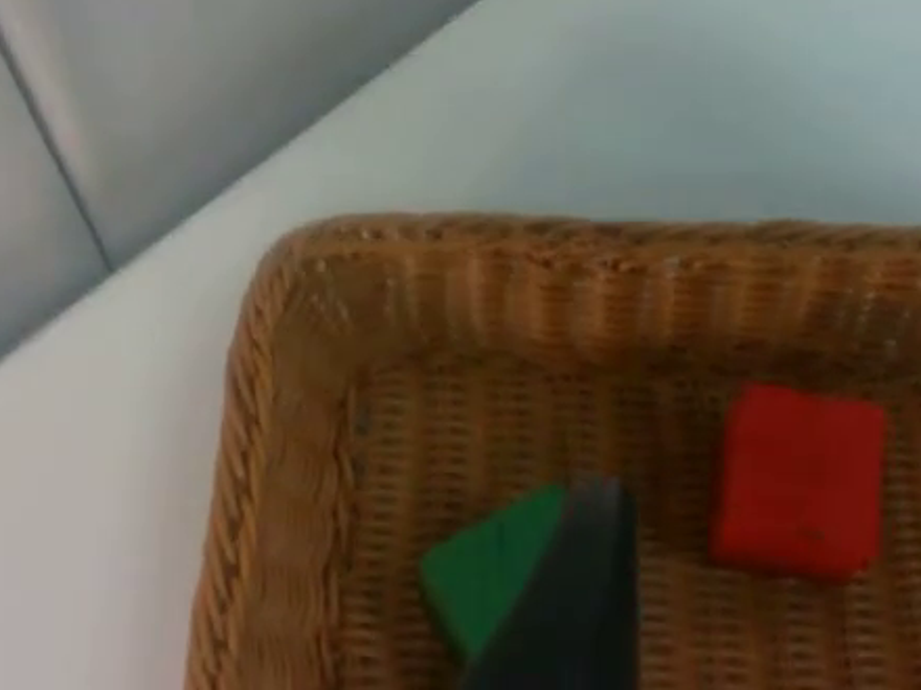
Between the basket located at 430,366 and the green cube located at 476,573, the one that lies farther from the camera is the basket.
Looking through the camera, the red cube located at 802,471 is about 41.3 cm away.
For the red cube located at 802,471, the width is 5.0 cm.
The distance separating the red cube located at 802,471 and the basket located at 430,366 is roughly 14.5 cm.
